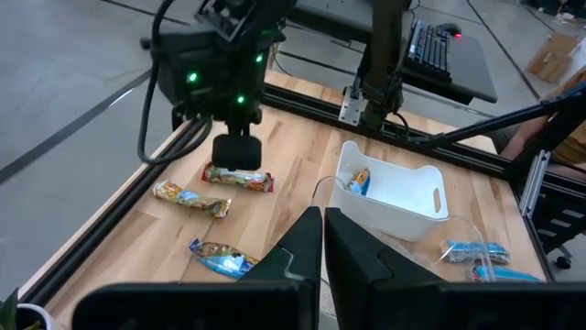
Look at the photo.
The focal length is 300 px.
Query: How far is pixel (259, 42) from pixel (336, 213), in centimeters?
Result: 27.7
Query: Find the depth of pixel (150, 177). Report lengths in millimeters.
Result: 515
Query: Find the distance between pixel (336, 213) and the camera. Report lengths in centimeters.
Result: 9.8
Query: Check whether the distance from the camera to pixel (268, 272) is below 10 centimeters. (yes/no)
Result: Yes
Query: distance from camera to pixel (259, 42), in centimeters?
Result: 32.4
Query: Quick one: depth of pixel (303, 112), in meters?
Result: 0.745
